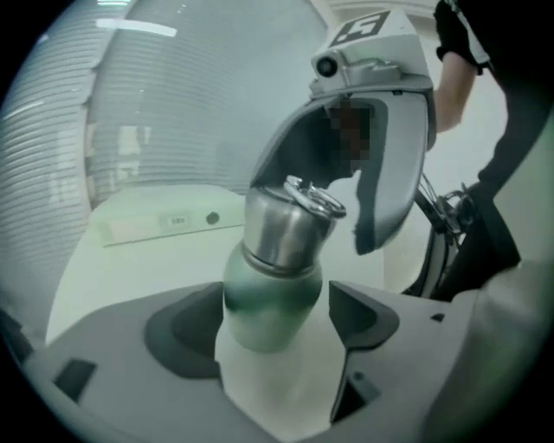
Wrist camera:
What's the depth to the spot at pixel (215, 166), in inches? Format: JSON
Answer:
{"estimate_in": 18.3}
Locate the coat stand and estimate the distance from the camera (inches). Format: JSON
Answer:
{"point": null, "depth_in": null}
